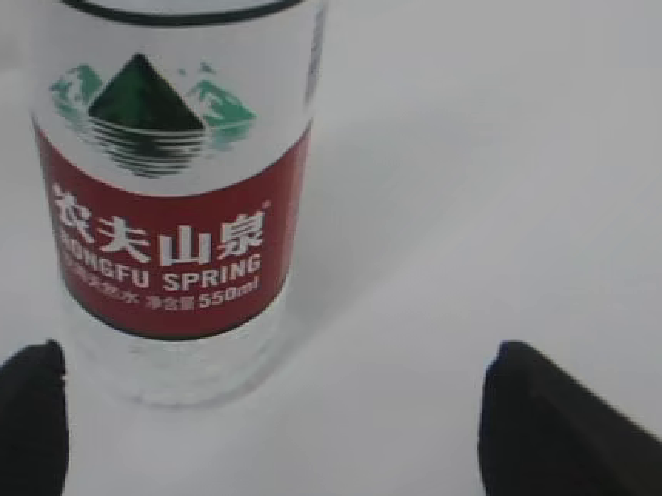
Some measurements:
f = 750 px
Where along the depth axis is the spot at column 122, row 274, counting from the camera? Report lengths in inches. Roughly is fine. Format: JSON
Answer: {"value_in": 7}
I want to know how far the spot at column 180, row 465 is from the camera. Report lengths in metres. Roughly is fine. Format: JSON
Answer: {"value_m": 0.20}
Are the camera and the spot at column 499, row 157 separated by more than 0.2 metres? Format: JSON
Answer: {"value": true}
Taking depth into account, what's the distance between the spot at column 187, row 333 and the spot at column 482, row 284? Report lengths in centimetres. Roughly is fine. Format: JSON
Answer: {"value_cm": 12}
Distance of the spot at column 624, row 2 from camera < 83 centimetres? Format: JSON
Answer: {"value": true}
